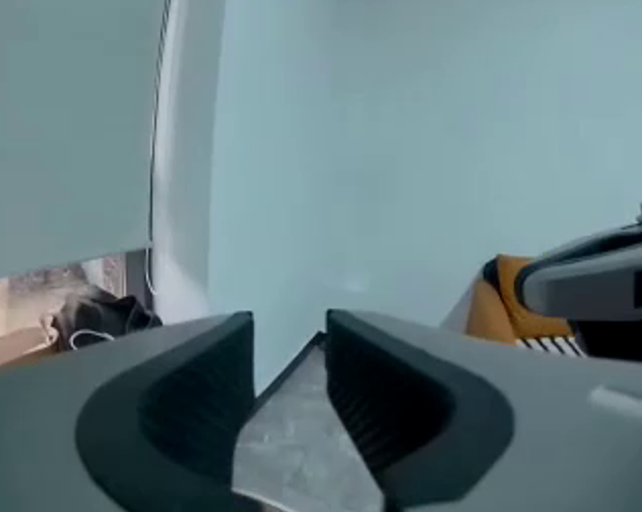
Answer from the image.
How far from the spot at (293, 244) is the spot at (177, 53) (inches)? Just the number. 32.5
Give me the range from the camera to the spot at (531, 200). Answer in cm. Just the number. 134.3
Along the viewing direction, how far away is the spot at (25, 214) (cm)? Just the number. 47.6
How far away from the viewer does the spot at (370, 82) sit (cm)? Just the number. 138.1
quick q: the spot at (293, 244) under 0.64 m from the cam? no
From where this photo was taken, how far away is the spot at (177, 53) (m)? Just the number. 0.666
